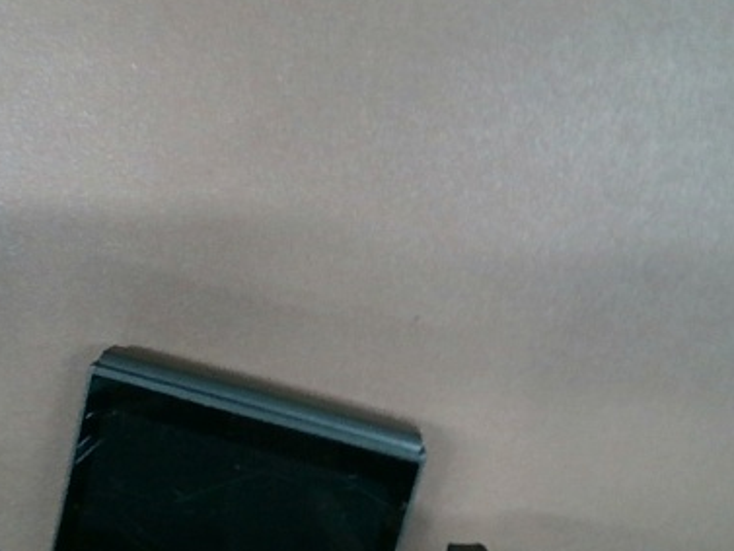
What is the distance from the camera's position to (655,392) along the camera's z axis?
0.169 m

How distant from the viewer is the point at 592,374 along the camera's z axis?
0.551 ft

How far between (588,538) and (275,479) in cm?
7.1

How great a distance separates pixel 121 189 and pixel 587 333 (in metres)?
0.105

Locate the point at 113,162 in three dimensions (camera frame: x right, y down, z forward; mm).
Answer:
(-56, -25, 161)

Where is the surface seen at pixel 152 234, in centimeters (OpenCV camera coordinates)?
(-4.7, -0.9, 16.2)

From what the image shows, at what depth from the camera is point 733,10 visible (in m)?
0.163

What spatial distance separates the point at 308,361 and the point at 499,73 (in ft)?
0.241

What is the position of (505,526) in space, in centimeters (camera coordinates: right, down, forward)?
(3.0, 5.6, 17.1)

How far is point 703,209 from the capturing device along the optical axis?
0.166m

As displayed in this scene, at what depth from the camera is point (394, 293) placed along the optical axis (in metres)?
0.165

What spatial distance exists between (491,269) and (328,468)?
0.054m

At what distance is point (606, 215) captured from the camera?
0.165 m

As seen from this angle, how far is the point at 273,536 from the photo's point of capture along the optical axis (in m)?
0.156

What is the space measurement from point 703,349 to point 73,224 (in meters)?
0.139

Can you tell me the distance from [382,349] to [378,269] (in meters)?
0.018

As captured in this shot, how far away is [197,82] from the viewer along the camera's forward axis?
16.0 centimetres

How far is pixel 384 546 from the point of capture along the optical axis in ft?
0.512
